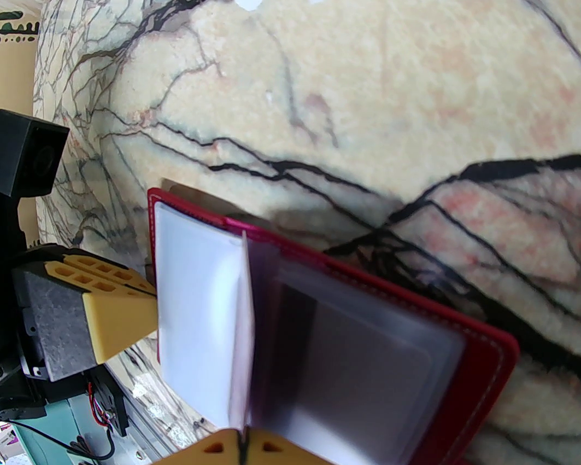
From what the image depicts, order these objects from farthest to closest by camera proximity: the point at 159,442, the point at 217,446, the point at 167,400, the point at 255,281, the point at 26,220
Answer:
the point at 26,220
the point at 159,442
the point at 167,400
the point at 255,281
the point at 217,446

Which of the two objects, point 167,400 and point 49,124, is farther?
point 167,400

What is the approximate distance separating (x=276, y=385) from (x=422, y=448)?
0.052 m

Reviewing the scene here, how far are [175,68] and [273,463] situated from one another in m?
0.151

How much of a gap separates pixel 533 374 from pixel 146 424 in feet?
0.936

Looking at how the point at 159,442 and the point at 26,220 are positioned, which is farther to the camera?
the point at 26,220

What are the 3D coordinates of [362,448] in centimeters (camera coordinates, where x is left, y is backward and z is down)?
(-2.3, -9.1, 6.2)

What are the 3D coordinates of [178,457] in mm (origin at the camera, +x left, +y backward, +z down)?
(23, -66, 50)

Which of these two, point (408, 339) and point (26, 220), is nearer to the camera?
point (408, 339)

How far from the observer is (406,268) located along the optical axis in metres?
0.088

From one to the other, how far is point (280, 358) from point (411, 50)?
9.4 cm

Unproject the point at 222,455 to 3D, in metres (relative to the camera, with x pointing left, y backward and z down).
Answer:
(0.013, -0.069, 0.049)

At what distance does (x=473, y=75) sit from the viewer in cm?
6.7

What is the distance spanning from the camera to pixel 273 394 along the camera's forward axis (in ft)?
0.368

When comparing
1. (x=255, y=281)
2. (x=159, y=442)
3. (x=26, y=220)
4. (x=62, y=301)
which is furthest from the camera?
(x=26, y=220)

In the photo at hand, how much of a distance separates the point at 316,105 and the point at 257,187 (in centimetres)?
3.5

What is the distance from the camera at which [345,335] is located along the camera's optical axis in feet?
0.305

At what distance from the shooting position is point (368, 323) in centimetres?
8.8

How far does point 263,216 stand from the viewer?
12.0 cm

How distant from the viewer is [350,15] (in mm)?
84

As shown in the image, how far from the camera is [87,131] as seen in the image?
0.234 metres

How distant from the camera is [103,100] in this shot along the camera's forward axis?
0.677 feet

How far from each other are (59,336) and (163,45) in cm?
14.6
